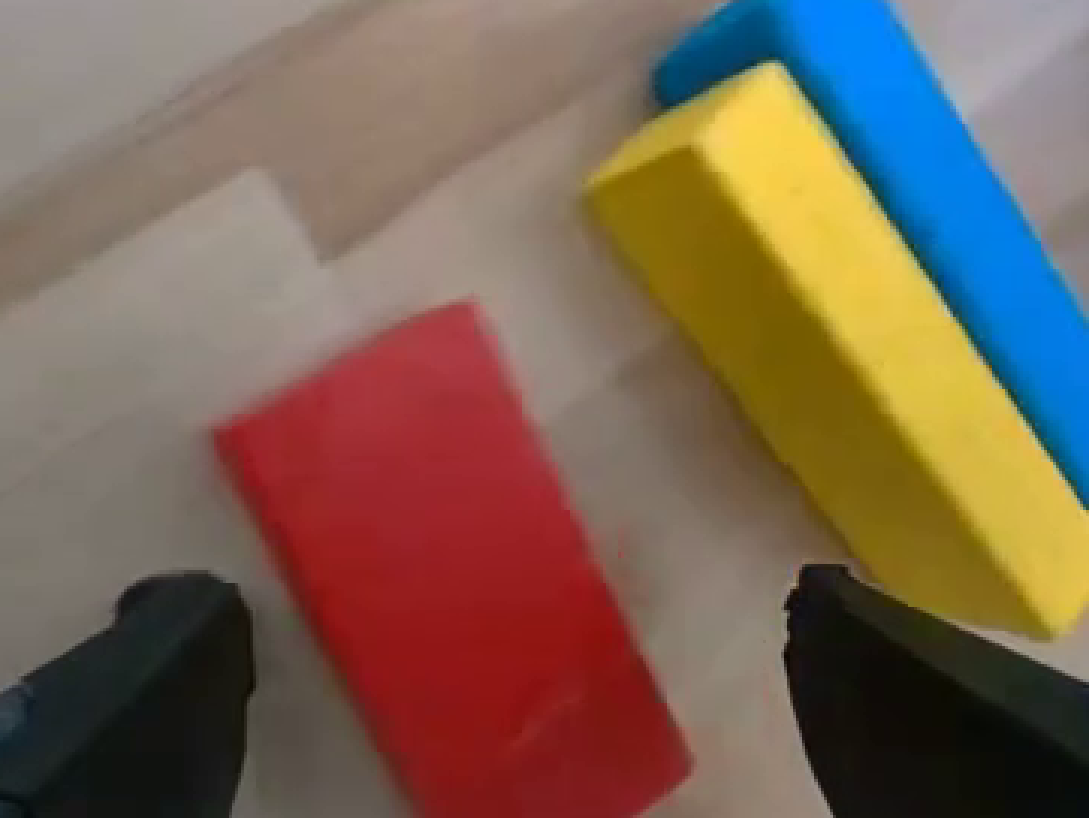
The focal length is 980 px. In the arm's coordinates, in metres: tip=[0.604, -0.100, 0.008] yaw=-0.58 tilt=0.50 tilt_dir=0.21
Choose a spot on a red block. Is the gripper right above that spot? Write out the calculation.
Red block: pixel (454, 602)
Where the gripper would land: (524, 605)
Error right in the image: about -0.012 m
Error up in the image: about 0.003 m
Image right, in the arm's axes = (cos(yaw), sin(yaw)) = (cos(-0.58), sin(-0.58)) = (0.836, -0.548)
Image up, in the arm's axes = (-sin(yaw), cos(yaw)) = (0.548, 0.836)
Move = error right * image right + error up * image up = -0.012 * (0.836, -0.548) + 0.003 * (0.548, 0.836) = (-0.008, 0.009) m
Target = tip + move = (0.604, -0.100) + (-0.008, 0.009) = (0.596, -0.091) m
Distance to move = sqrt((-0.008)^2 + 0.009^2) = 0.012 m
Lined up (within 0.02 m)? 0.012 < 0.02, so yes
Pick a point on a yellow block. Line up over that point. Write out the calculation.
Yellow block: pixel (849, 387)
Where the gripper would land: (524, 605)
Error right in the image: about 0.031 m
Error up in the image: about 0.024 m
Image right, in the arm's axes = (cos(yaw), sin(yaw)) = (cos(-0.58), sin(-0.58)) = (0.836, -0.548)
Image up, in the arm's axes = (-sin(yaw), cos(yaw)) = (0.548, 0.836)
Move = error right * image right + error up * image up = 0.031 * (0.836, -0.548) + 0.024 * (0.548, 0.836) = (0.039, 0.003) m
Target = tip + move = (0.604, -0.100) + (0.039, 0.003) = (0.643, -0.097) m
Distance to move = sqrt(0.039^2 + 0.003^2) = 0.039 m
Lined up before moving (within 0.02 m)? 0.039 >= 0.02, so no
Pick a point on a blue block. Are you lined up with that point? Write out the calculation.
Blue block: pixel (960, 239)
Where the gripper would land: (524, 605)
Error right in the image: about 0.042 m
Error up in the image: about 0.040 m
Image right, in the arm's axes = (cos(yaw), sin(yaw)) = (cos(-0.58), sin(-0.58)) = (0.836, -0.548)
Image up, in the arm's axes = (-sin(yaw), cos(yaw)) = (0.548, 0.836)
Move = error right * image right + error up * image up = 0.042 * (0.836, -0.548) + 0.040 * (0.548, 0.836) = (0.057, 0.010) m
Target = tip + move = (0.604, -0.100) + (0.057, 0.010) = (0.661, -0.090) m
Distance to move = sqrt(0.057^2 + 0.010^2) = 0.058 m
Lined up (within 0.02 m)? 0.058 >= 0.02, so no
